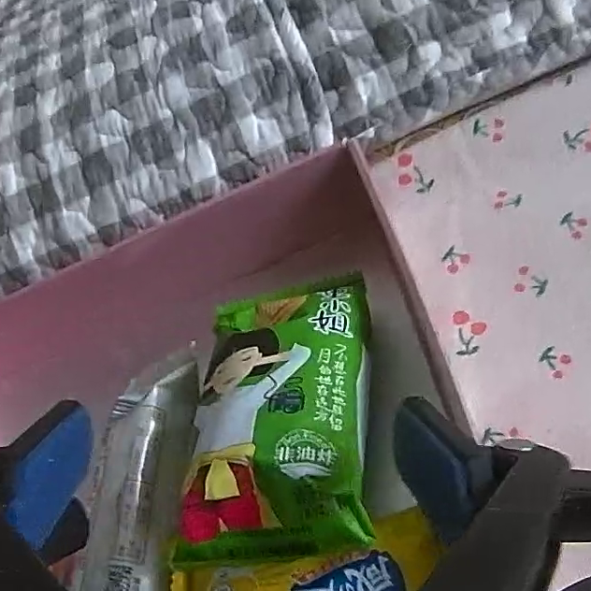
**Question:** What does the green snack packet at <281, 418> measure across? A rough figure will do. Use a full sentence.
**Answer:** The width of the green snack packet at <281, 418> is 5 centimetres.

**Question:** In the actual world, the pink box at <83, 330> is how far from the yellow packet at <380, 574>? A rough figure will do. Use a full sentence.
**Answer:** Measured in 3D, the distance from the pink box at <83, 330> to the yellow packet at <380, 574> is 18 centimetres.

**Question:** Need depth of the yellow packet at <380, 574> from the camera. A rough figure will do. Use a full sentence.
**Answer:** The yellow packet at <380, 574> is at a depth of 18 centimetres.

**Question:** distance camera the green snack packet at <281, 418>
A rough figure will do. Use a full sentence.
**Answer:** The green snack packet at <281, 418> lies at roughly 18 centimetres from the camera.

